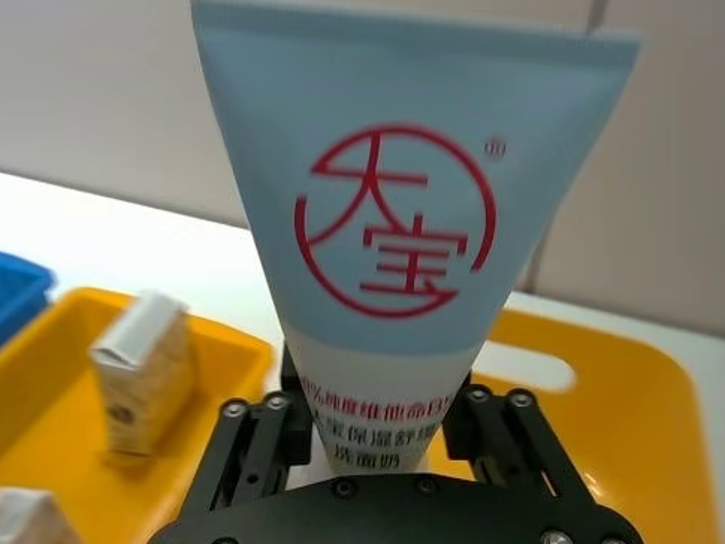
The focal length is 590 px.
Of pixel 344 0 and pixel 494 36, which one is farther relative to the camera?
pixel 344 0

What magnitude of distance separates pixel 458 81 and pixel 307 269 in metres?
0.041

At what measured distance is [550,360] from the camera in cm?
51.6

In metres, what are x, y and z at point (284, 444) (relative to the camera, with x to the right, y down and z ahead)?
(-0.019, 0.042, 0.144)

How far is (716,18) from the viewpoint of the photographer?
1.279 ft

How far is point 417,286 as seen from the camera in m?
0.102

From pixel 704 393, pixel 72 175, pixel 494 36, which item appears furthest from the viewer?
pixel 72 175

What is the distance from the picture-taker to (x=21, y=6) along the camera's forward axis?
554 mm

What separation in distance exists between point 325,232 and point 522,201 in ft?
0.106

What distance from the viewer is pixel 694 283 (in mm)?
525

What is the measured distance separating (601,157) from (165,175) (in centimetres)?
44.3

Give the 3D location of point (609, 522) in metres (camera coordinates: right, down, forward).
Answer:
(0.046, 0.047, 0.111)

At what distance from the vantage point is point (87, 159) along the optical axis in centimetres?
66.1

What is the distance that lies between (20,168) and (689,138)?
71.6 cm

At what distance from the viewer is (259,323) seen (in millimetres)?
535

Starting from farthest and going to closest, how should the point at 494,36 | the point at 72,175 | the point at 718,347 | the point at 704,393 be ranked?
the point at 72,175 > the point at 718,347 > the point at 704,393 > the point at 494,36

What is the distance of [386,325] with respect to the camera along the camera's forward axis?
0.357 ft

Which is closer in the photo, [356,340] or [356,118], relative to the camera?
[356,118]

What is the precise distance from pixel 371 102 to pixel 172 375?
358 mm

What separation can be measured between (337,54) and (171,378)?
0.361m

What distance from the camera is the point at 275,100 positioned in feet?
0.281

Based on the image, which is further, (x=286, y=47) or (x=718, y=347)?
(x=718, y=347)

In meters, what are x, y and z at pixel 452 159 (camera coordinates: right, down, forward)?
(0.013, -0.017, 0.088)
